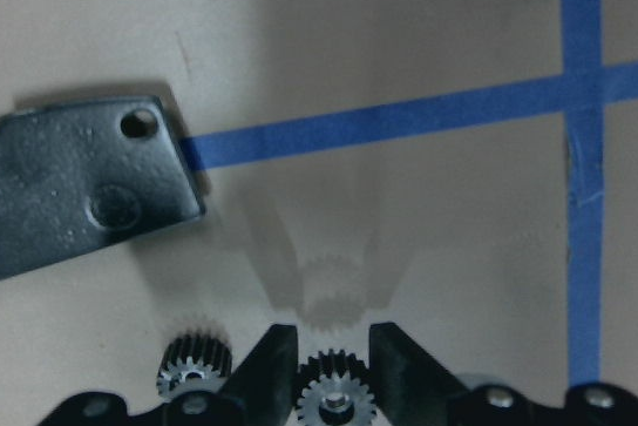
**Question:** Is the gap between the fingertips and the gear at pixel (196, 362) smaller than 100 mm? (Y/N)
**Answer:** Y

